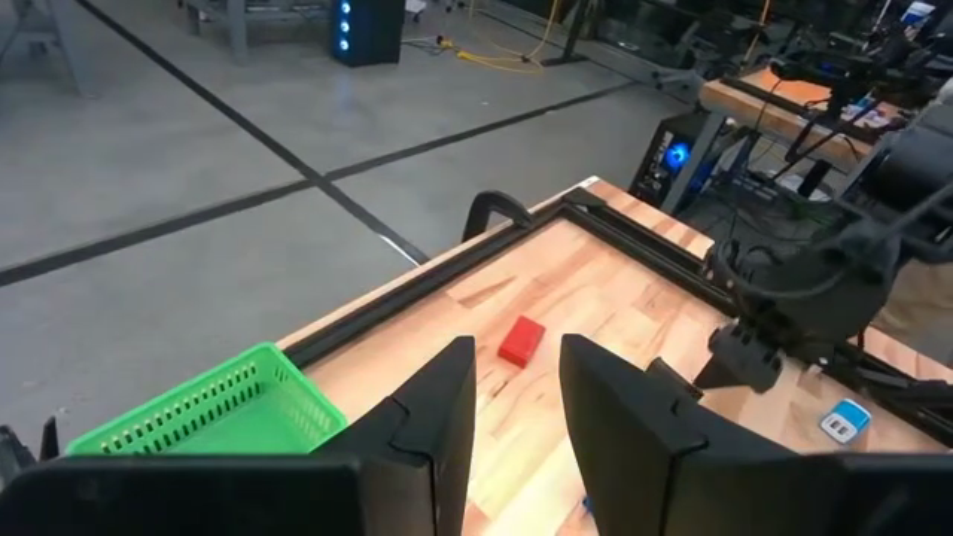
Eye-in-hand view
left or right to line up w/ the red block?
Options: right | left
right
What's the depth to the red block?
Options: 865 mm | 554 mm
554 mm
